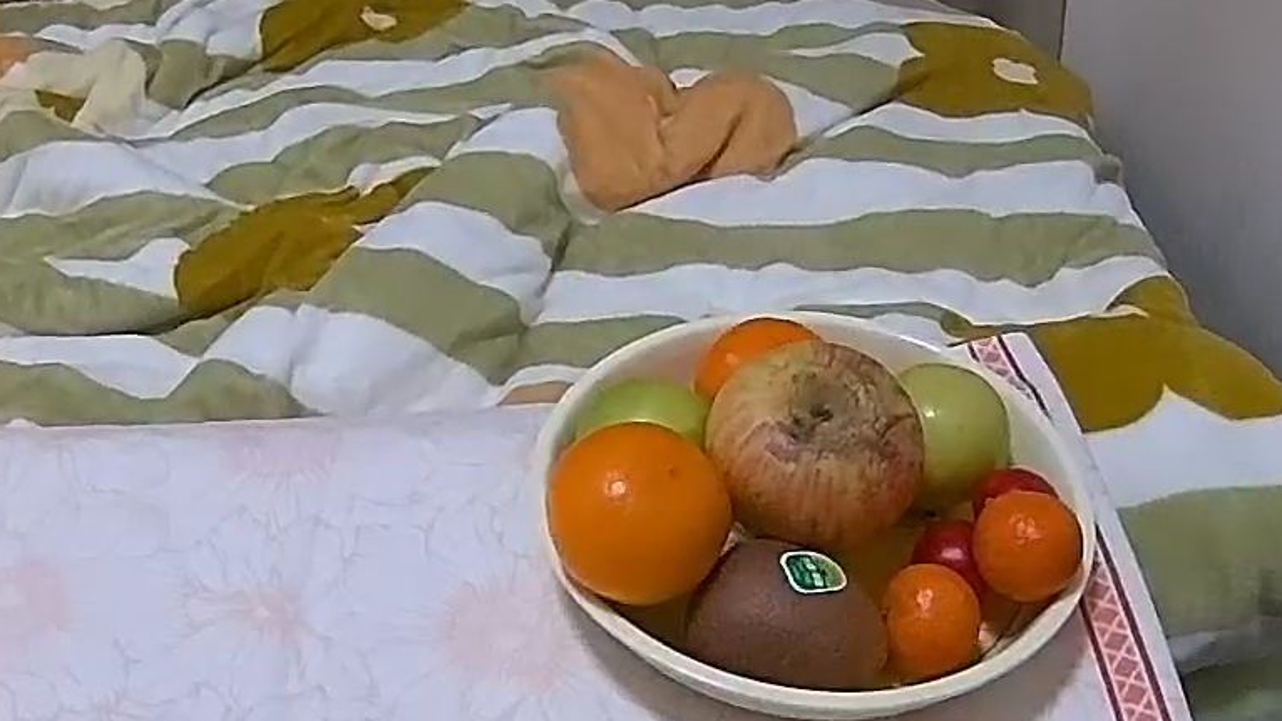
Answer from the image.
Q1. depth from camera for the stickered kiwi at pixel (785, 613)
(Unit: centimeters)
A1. 37.8

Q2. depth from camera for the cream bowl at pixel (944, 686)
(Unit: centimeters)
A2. 36.6

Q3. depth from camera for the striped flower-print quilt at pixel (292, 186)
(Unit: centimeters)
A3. 100.3

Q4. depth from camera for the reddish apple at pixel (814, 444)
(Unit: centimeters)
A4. 38.9

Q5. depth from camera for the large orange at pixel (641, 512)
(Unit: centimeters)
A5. 38.0

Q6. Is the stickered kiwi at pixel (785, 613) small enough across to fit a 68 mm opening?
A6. Yes.

